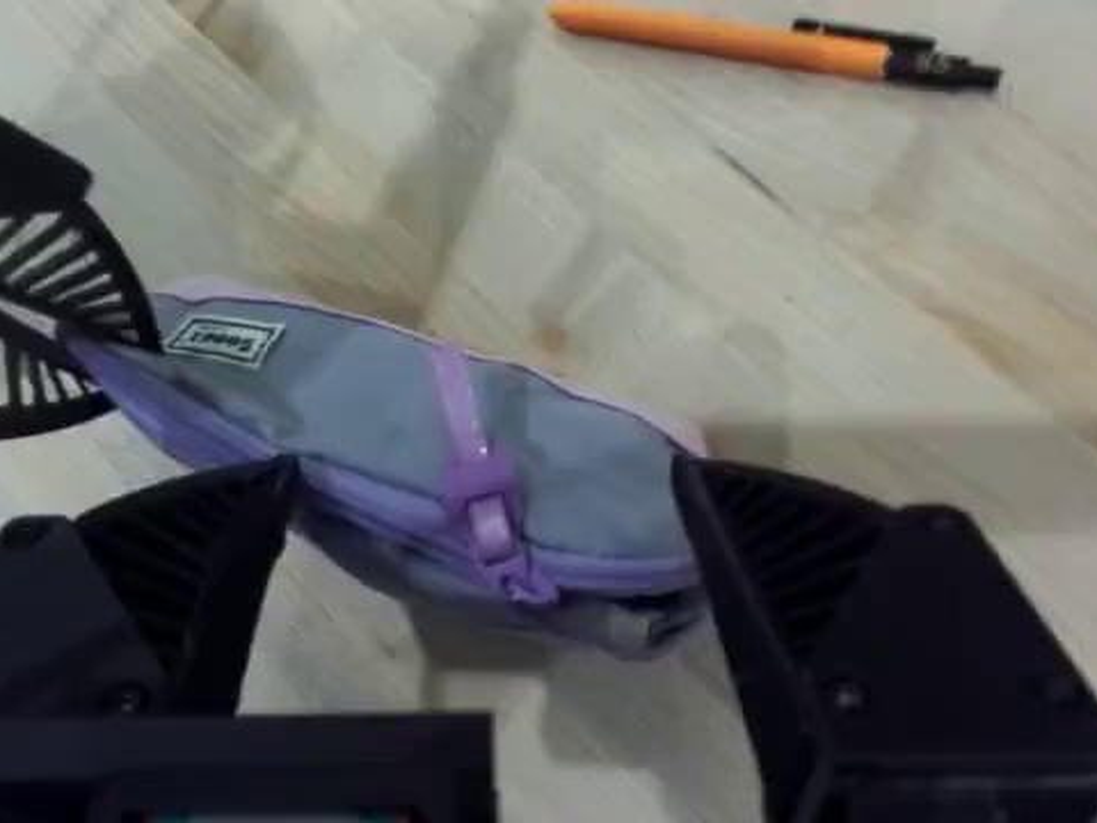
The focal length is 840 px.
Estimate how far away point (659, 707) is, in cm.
28.5
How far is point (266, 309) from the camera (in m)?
0.276
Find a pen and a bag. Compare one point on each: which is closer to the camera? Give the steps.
Pen: at (821, 46), depth: about 27.0 cm
Bag: at (492, 506), depth: about 19.2 cm
Compare the depths: 19.2 < 27.0
Closer to the camera: bag
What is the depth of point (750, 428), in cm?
28.0
